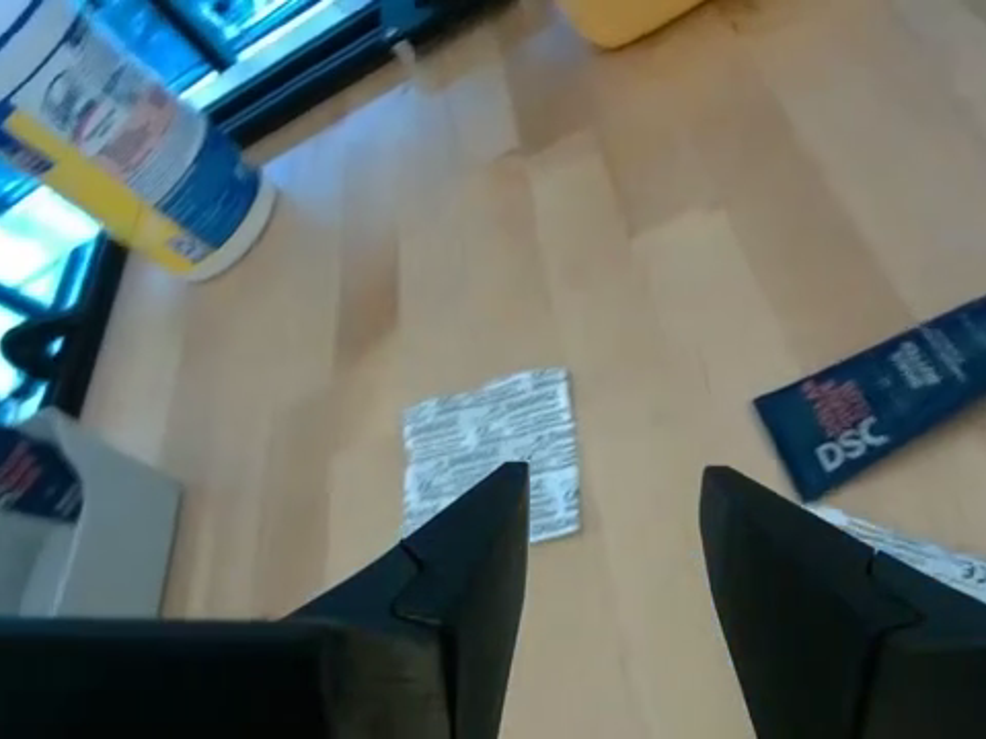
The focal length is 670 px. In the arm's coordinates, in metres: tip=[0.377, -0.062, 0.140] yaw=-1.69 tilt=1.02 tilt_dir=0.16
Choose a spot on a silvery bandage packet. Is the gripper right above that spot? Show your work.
Silvery bandage packet: at (498, 423)
Spot straight below the gripper: (768, 665)
Error right in the picture ~ -0.104 m
Error up in the picture ~ 0.115 m
Picture right, in the arm's axes = (cos(yaw), sin(yaw)) = (cos(-1.69), sin(-1.69)) = (-0.119, -0.993)
Picture up, in the arm's axes = (-sin(yaw), cos(yaw)) = (0.993, -0.119)
Move = error right * picture right + error up * picture up = -0.104 * (-0.119, -0.993) + 0.115 * (0.993, -0.119) = (0.127, 0.090) m
Goal = tip + move = (0.377, -0.062) + (0.127, 0.090) = (0.504, 0.028) m
Distance to move = sqrt(0.127**2 + 0.090**2) = 0.156 m
Lined up (within 0.02 m)? 0.156 >= 0.02, so no
